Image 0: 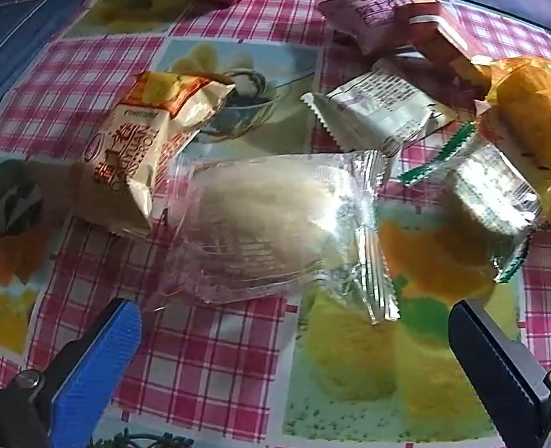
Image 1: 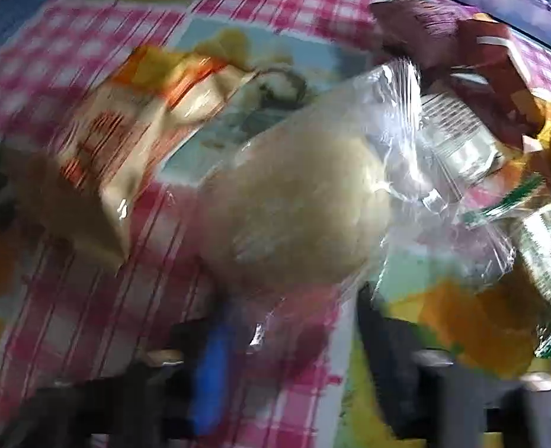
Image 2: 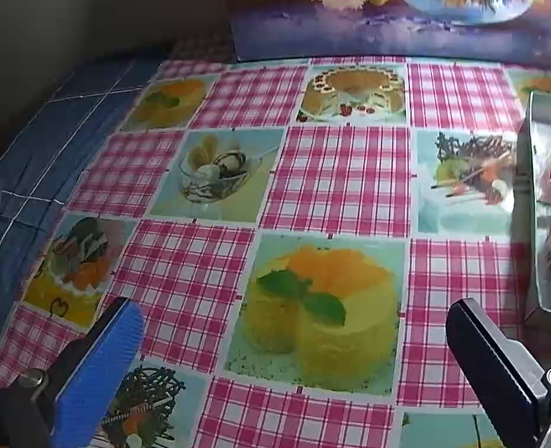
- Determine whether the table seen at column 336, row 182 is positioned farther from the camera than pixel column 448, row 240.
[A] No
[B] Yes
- B
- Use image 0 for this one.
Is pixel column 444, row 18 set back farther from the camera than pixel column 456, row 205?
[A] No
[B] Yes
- B
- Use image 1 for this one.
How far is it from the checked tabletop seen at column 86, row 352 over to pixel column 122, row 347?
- 0.6 in.
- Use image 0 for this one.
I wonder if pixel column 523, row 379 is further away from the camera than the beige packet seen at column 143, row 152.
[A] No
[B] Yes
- A
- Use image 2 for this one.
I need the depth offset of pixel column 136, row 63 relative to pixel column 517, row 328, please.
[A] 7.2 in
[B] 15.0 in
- B
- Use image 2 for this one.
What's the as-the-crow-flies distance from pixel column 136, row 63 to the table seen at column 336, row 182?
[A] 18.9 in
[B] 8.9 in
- A
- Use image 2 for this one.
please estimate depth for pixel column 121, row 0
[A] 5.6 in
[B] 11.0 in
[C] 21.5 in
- C
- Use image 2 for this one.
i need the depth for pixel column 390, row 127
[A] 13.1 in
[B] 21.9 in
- A
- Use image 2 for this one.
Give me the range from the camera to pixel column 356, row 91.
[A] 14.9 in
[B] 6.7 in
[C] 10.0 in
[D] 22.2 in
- A
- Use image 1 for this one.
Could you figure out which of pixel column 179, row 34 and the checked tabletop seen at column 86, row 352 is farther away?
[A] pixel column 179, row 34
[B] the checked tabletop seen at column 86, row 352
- A
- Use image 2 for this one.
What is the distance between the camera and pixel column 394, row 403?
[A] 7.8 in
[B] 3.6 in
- A
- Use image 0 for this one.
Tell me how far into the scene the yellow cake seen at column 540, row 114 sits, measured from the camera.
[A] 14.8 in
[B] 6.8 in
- B
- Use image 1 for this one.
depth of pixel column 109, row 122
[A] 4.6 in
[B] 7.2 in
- A
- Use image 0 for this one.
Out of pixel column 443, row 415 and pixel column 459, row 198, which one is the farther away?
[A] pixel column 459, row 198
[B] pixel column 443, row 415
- A
